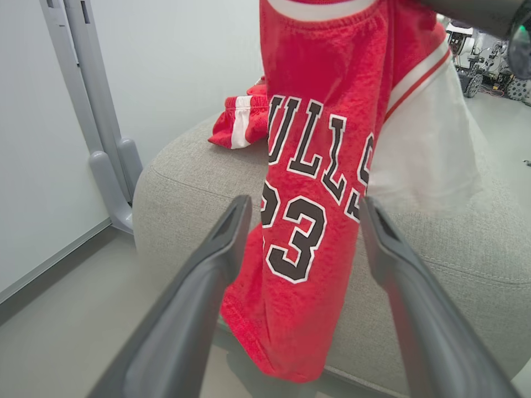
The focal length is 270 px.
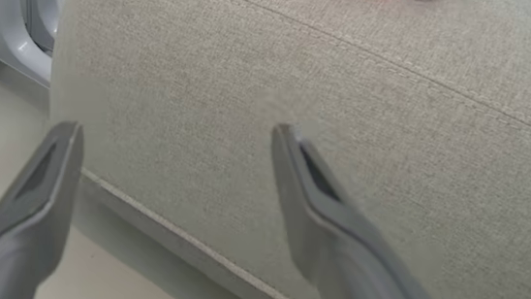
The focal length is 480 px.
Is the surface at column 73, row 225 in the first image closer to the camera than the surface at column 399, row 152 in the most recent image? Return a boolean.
False
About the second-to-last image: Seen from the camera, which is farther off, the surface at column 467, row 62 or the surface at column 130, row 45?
surface at column 467, row 62
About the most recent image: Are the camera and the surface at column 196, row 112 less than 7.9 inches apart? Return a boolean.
False
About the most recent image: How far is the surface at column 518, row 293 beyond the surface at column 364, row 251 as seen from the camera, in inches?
9.2
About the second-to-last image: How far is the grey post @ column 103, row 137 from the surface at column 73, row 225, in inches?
7.7
